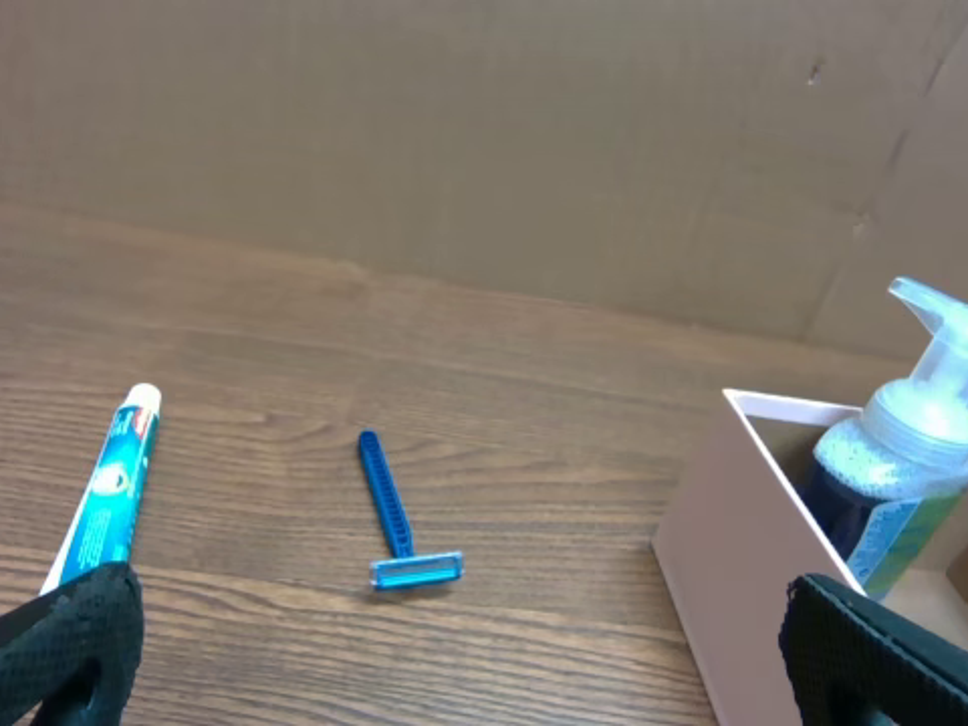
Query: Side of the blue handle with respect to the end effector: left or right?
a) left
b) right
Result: a
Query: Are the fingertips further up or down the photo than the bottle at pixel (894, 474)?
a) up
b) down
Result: b
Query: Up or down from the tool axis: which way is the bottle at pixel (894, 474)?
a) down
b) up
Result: a
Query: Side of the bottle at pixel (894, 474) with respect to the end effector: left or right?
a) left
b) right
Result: b
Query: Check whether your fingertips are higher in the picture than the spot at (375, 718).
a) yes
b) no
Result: a
